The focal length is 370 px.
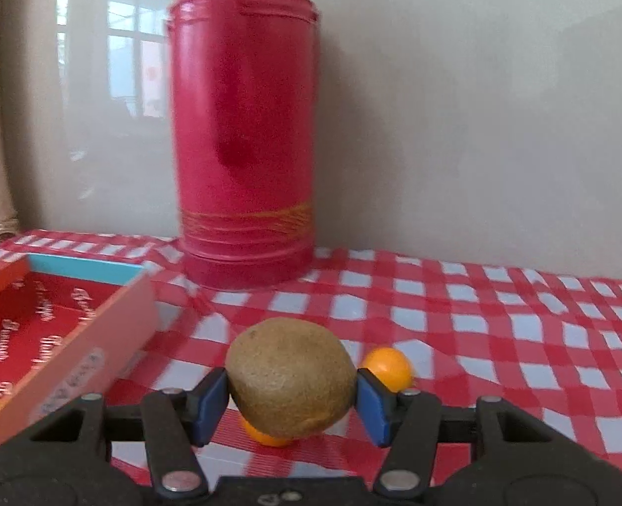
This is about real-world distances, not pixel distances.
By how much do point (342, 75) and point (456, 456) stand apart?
0.417 m

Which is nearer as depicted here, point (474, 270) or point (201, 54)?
point (201, 54)

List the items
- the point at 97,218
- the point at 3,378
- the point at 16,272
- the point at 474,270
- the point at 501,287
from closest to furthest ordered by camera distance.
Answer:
the point at 3,378, the point at 16,272, the point at 501,287, the point at 474,270, the point at 97,218

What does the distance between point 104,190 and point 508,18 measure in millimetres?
655

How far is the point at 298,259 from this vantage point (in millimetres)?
391

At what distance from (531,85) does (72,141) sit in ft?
2.311

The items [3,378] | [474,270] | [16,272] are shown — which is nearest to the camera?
[3,378]

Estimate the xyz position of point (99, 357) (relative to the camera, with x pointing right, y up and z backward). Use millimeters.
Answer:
(-145, -69, -218)

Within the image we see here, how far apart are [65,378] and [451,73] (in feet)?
1.591

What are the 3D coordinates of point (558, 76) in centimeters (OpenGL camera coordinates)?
(31.5, 23.1, -35.5)

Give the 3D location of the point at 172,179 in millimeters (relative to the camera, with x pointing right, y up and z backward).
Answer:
(-203, 111, -517)

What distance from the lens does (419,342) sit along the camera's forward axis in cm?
28.2

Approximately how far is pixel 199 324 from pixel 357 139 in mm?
290

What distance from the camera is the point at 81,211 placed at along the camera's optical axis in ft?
1.891

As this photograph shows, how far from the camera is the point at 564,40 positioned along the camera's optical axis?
333 mm

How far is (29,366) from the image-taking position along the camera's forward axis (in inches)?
9.26

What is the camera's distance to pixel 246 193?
33.8 centimetres

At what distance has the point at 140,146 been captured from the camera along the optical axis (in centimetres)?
51.0

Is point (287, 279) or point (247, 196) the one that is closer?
point (247, 196)

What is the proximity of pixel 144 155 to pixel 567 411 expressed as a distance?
1.970ft

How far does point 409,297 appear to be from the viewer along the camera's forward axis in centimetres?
36.3

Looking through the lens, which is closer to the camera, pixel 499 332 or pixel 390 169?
pixel 499 332

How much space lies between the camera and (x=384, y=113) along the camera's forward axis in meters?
0.429
